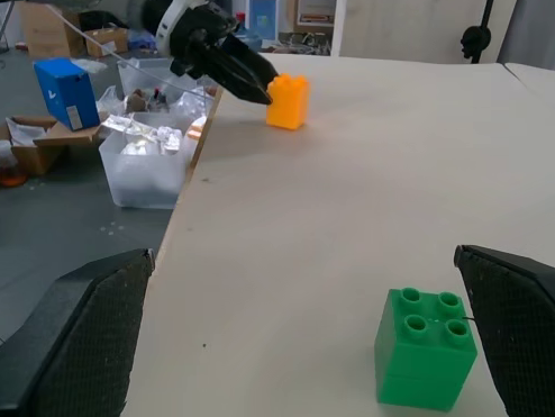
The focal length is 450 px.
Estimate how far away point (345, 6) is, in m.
1.05
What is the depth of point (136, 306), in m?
0.09
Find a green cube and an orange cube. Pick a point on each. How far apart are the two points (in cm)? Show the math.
Green cube: pixel (425, 348), depth ≈ 17.0 cm
Orange cube: pixel (288, 102), depth ≈ 40.7 cm
Difference in the image plane ≈ 16.6 cm
Depth difference = 40.7 - 17.0 = 23.7 cm
Straight-line distance = √(difference in the image plane² + depth difference²) = √(16.6² + 23.7²) = 28.9 cm
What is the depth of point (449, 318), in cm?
18.0
